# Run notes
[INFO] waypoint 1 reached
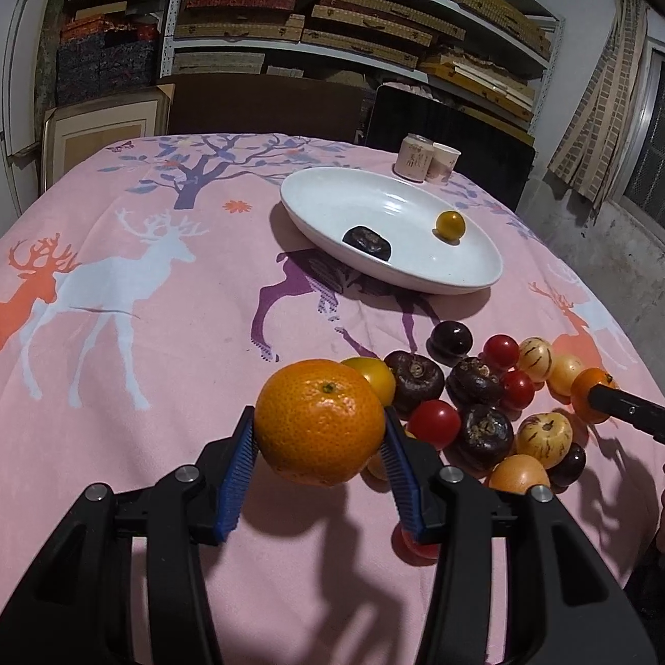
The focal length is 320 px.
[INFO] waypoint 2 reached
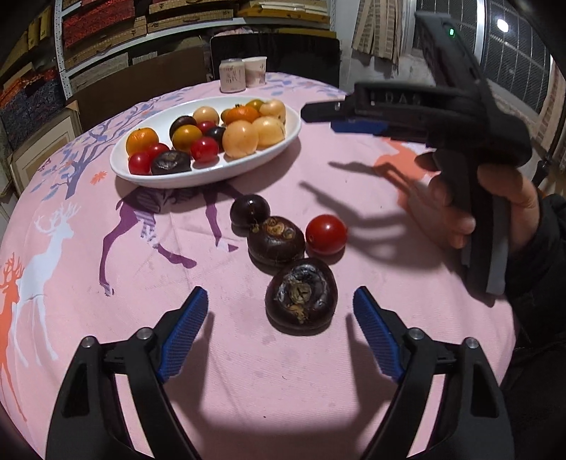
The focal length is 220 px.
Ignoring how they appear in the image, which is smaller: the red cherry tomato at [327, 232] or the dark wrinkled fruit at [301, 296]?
the red cherry tomato
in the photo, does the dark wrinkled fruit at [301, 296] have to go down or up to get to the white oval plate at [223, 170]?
up
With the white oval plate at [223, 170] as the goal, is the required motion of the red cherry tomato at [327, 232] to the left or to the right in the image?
left
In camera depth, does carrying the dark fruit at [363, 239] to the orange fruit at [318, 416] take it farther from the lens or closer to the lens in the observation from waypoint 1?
closer
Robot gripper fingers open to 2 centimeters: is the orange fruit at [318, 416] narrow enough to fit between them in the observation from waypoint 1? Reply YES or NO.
NO
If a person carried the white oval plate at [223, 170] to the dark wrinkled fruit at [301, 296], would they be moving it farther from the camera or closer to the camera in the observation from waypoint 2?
closer
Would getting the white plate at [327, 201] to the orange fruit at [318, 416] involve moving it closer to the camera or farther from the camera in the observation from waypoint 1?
closer
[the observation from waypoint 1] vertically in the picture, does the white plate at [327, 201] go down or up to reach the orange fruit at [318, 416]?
down
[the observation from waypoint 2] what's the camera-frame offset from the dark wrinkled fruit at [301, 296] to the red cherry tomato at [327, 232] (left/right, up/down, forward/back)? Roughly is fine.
right 2 centimeters, then up 4 centimeters, then forward 3 centimeters
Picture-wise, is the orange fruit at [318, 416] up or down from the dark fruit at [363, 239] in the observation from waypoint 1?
down
